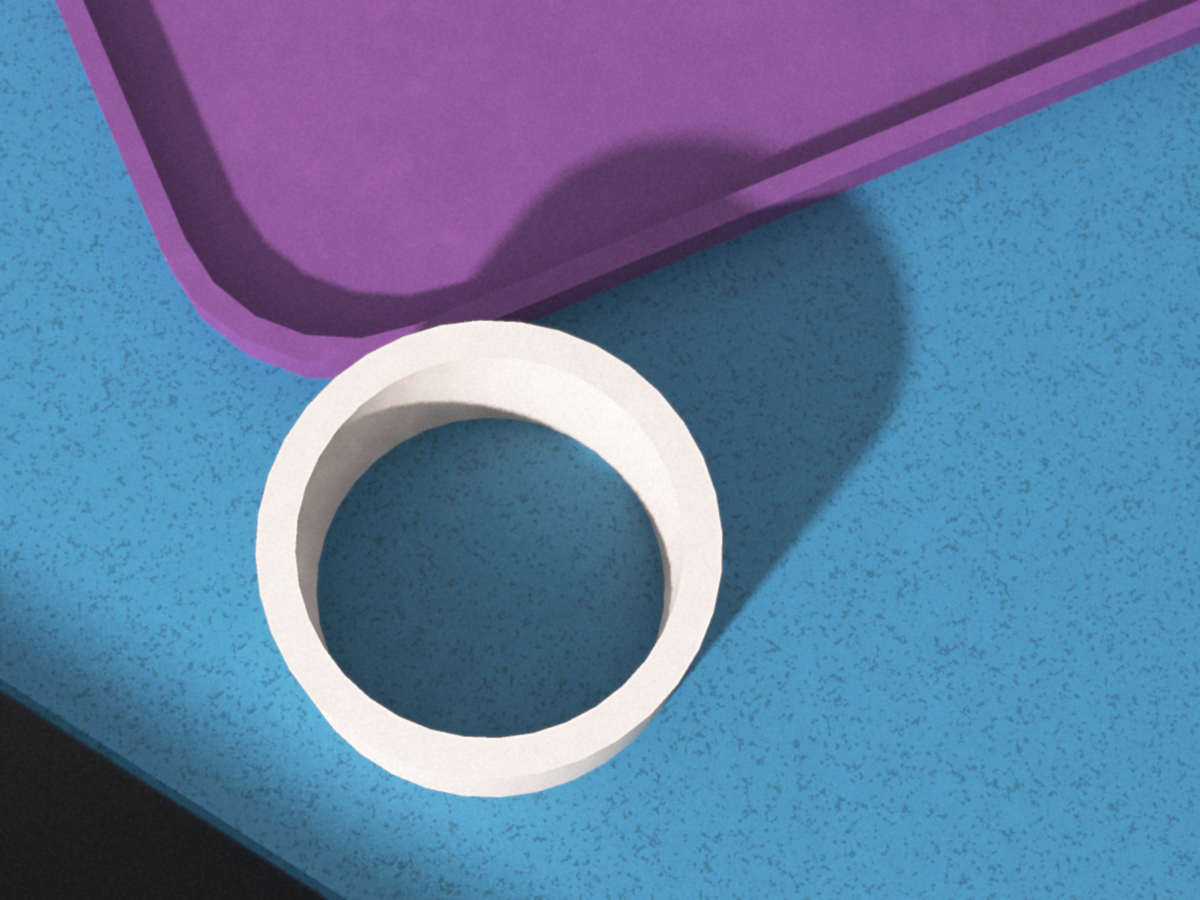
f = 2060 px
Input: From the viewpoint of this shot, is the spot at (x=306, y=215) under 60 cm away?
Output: yes
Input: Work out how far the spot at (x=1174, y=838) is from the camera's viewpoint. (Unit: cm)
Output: around 44.4 cm
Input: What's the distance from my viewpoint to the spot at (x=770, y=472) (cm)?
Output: around 45.9 cm
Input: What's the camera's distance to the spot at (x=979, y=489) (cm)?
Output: around 46.1 cm
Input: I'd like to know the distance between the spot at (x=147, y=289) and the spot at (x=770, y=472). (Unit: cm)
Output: around 14.5 cm
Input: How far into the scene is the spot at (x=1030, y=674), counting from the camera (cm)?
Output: around 45.1 cm
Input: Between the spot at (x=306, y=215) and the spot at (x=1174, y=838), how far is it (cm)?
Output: around 23.5 cm
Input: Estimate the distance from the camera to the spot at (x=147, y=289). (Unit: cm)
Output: around 46.3 cm
